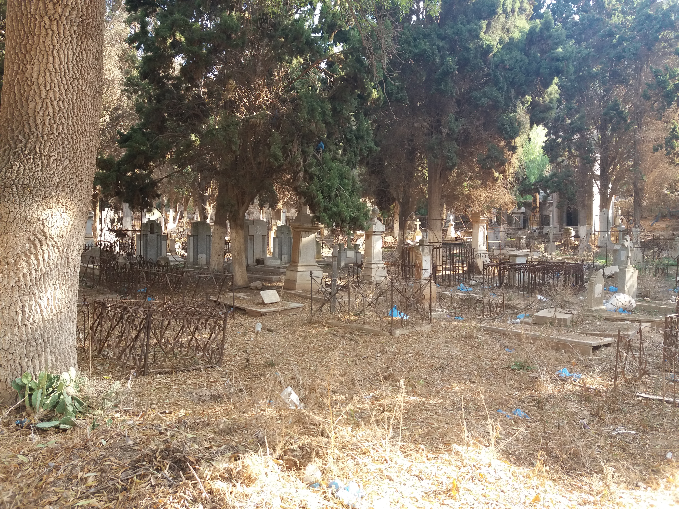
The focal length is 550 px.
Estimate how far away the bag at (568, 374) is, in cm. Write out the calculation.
Edges: (557, 371), (581, 376)
Physical span ≈ 26.9 cm
Span in pixels = √((581 − 557)² + (376 − 371)²) = 25 px
Distance = focal length × physical span ÷ span in pixels = 550 × 26.9 ÷ 25 = 591.8 cm
